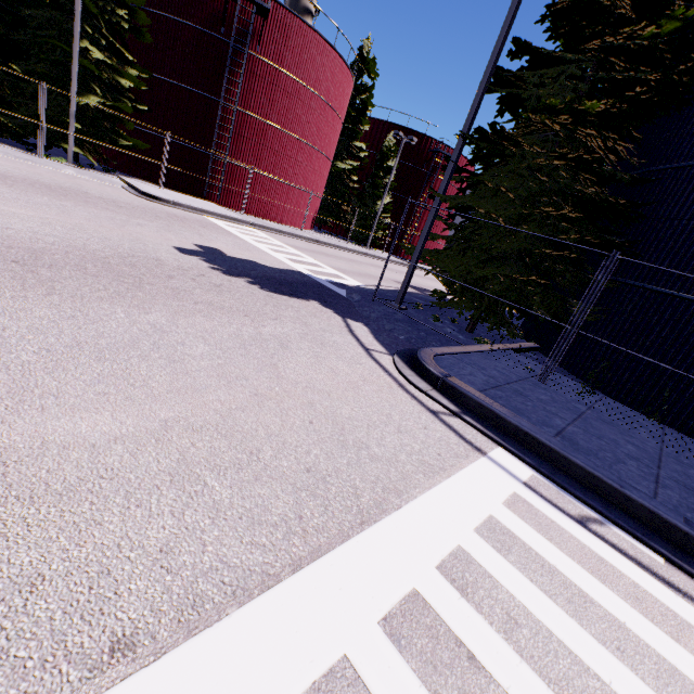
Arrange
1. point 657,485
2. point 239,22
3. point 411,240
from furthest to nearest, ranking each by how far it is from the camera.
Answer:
1. point 411,240
2. point 239,22
3. point 657,485

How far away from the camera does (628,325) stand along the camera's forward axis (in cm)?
931

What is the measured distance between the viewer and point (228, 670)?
171 centimetres

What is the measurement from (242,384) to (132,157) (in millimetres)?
26005

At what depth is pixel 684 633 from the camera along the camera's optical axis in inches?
113

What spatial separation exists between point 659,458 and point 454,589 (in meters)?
5.51

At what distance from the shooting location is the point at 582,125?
7.99 m

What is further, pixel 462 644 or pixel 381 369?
pixel 381 369

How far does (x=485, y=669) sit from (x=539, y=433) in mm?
3573

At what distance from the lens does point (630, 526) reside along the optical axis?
3.96m

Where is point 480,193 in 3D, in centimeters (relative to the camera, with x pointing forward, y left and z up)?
(1013, -391, 448)

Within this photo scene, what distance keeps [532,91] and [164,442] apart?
10.9m

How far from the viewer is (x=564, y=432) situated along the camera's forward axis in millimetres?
5461

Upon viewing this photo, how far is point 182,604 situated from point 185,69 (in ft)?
90.8

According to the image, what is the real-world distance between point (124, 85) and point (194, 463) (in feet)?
78.7

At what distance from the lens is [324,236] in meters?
29.3

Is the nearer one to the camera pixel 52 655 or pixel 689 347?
pixel 52 655

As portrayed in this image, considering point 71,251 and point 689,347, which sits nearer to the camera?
point 71,251

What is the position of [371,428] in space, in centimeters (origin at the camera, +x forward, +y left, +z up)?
(420, -30, -99)

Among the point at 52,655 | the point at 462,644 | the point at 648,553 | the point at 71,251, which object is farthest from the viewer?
the point at 71,251

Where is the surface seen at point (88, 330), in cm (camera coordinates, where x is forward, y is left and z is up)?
(415, 309, 20)

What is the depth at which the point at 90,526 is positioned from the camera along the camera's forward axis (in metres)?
2.12

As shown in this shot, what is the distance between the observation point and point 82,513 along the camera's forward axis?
2.18m
